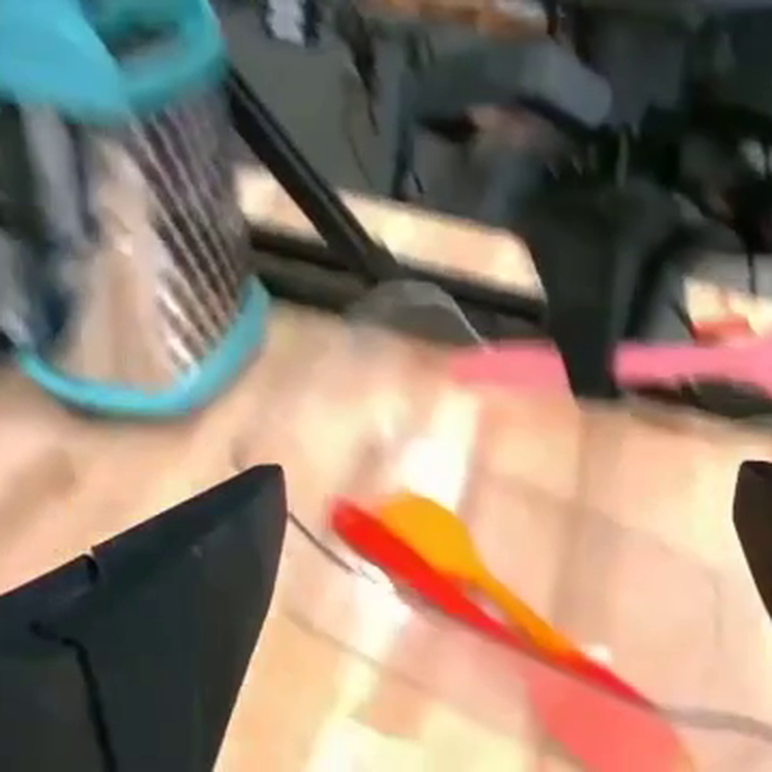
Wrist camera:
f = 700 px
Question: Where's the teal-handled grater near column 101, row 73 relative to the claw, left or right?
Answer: left

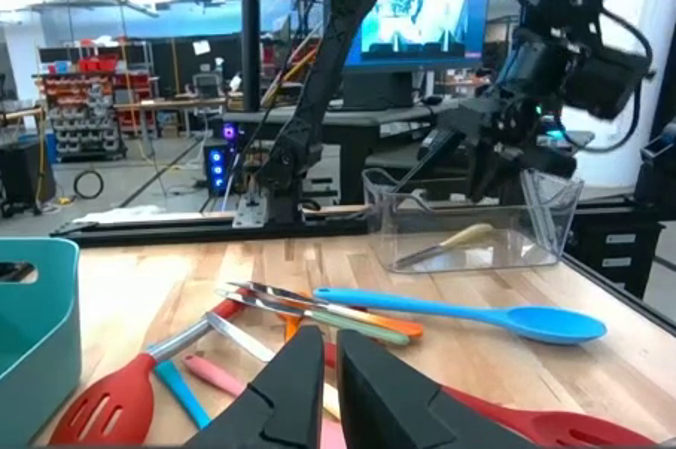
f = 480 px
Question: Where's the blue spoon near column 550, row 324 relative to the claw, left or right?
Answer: right

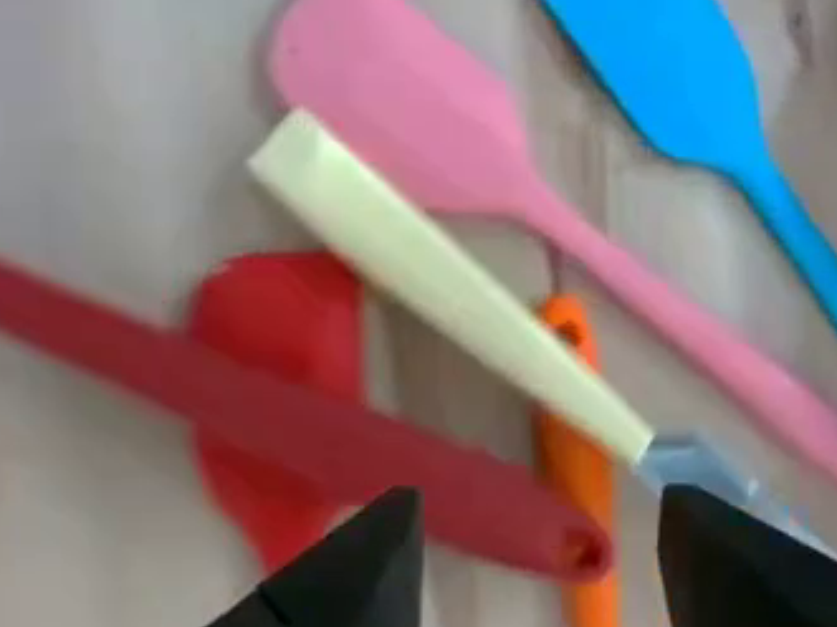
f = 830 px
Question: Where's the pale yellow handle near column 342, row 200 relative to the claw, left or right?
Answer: left

